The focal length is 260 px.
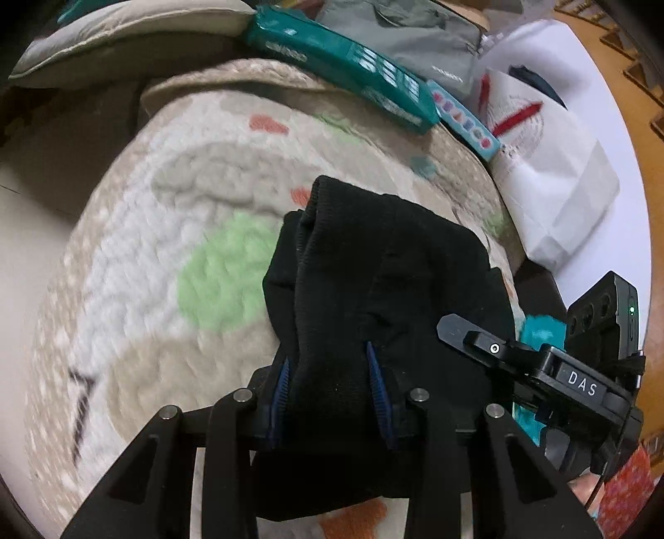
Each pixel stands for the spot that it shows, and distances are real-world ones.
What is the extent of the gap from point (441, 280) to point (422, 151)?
0.349 m

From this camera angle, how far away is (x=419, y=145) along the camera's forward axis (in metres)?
0.379

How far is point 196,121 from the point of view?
0.188 meters

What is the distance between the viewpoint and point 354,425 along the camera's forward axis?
0.290 ft

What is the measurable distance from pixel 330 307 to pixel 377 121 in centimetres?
35.6

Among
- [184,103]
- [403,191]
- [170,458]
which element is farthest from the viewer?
[403,191]

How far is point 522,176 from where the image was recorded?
1.307ft

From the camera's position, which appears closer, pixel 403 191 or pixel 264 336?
pixel 264 336

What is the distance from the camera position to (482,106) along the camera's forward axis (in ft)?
1.374

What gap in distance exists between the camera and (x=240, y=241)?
166 millimetres

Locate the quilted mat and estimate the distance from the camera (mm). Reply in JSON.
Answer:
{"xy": [174, 232], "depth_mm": 142}

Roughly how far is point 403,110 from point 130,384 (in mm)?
429

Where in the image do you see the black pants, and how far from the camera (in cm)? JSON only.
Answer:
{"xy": [385, 282], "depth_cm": 11.8}

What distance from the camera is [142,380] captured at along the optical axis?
10.0cm

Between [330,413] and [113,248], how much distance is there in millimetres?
158

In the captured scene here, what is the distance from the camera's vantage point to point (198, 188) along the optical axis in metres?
0.162

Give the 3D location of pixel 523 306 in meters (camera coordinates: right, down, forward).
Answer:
(0.462, 0.067, 0.487)

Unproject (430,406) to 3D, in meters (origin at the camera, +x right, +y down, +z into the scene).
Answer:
(0.028, 0.035, 0.061)

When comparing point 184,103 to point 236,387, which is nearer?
point 236,387
